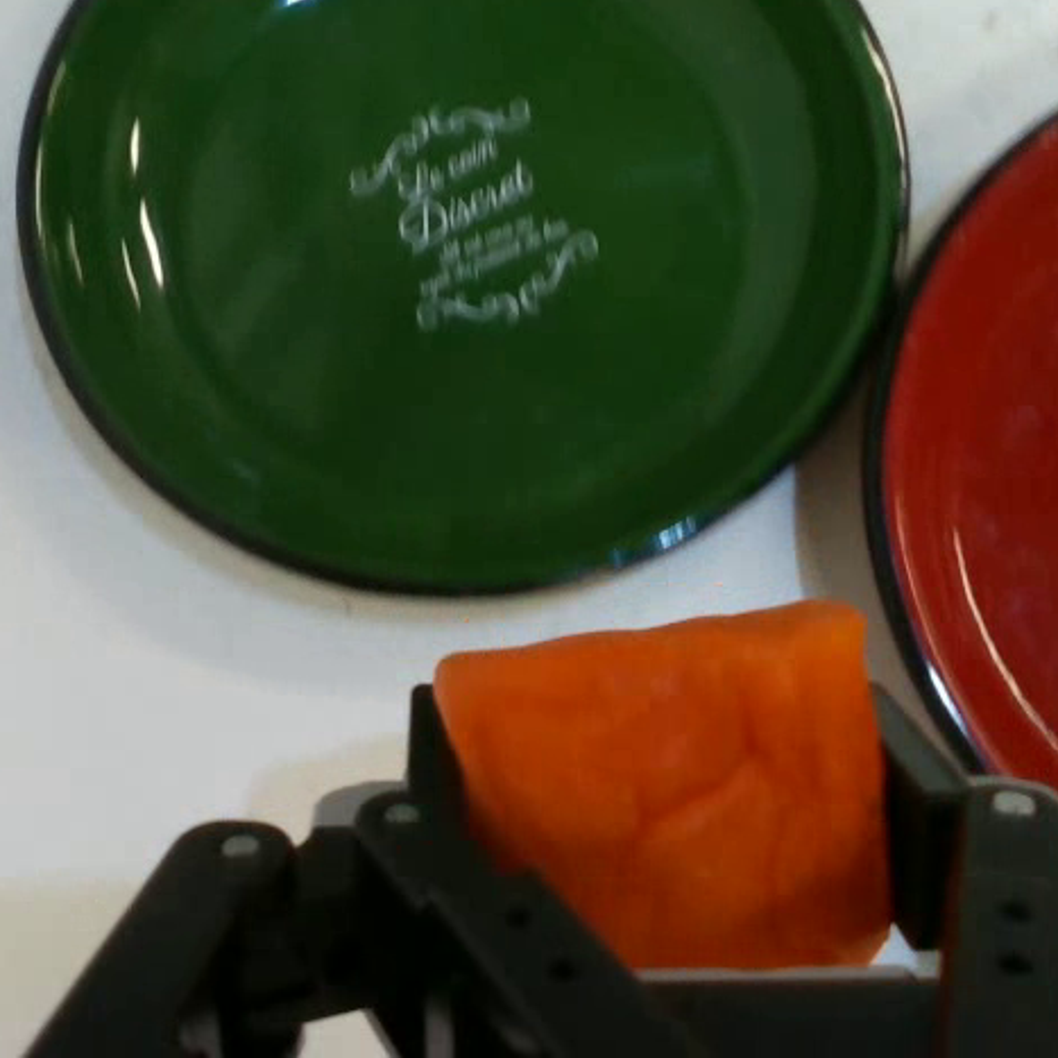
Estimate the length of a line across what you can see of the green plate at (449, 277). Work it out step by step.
Physical size ~ 21.3 cm
Edge pixels: (28, 280), (891, 280)
Size in pixels = 891 - 28 = 863 px
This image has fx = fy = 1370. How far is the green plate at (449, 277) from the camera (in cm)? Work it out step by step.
Depth = focal length * physical size / size in pixels = 1370 * 21.3 / 863 = 33.8 cm
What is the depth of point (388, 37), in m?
0.387
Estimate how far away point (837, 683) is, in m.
0.154
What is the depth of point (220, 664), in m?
0.351
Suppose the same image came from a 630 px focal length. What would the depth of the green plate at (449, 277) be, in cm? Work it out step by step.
Depth = focal length * physical size / size in pixels = 630 * 21.3 / 863 = 15.5 cm
